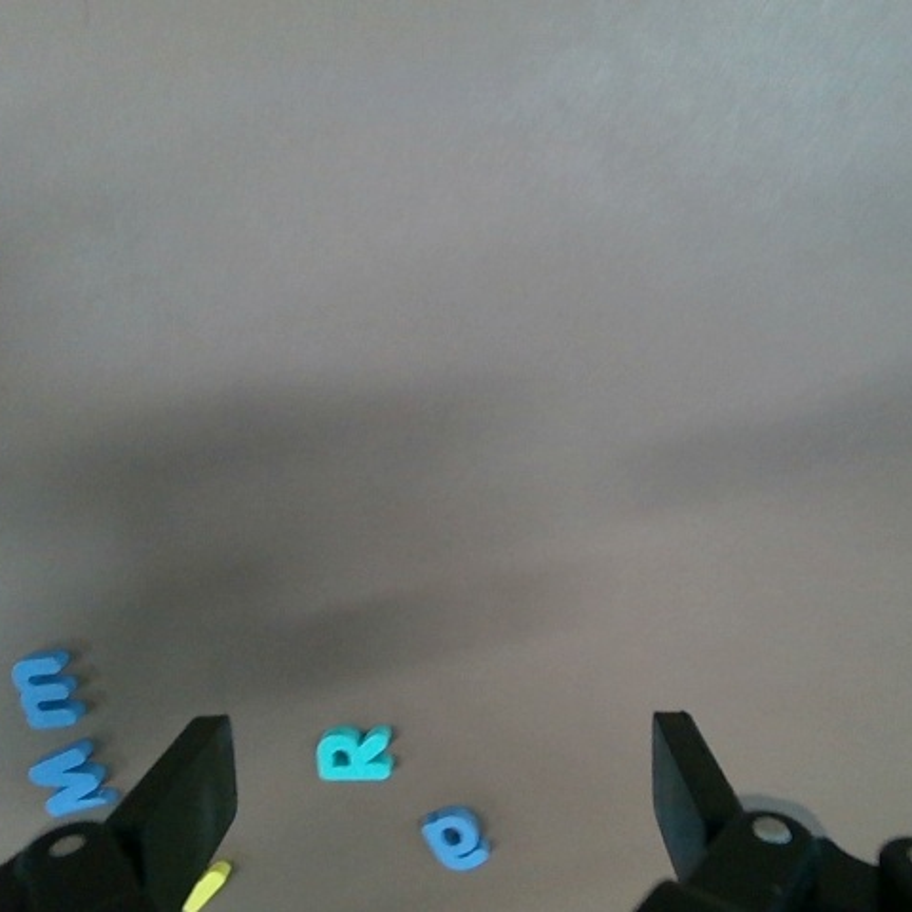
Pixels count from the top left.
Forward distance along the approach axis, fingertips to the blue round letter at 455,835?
18.3 cm

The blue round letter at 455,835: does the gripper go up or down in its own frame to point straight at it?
down

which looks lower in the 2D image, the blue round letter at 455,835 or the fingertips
the blue round letter at 455,835

